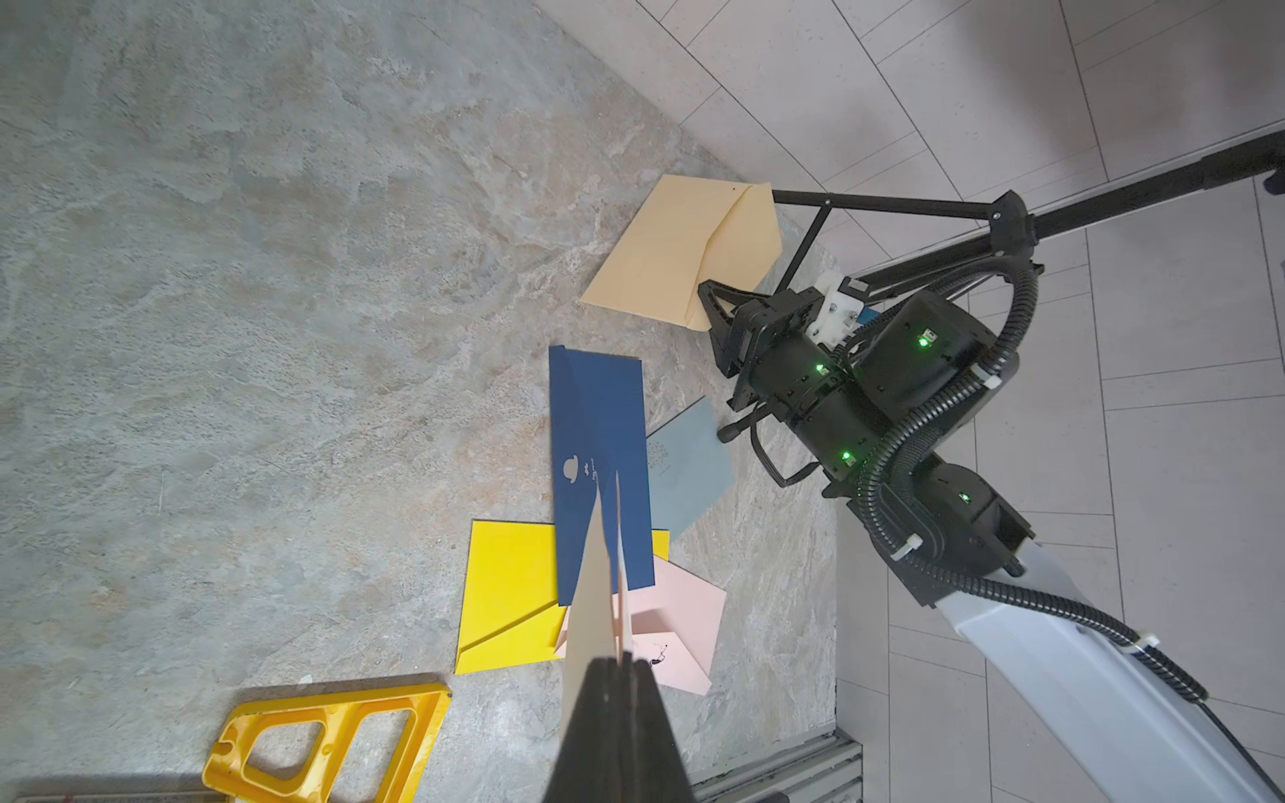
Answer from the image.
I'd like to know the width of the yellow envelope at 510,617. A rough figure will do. 0.08 m
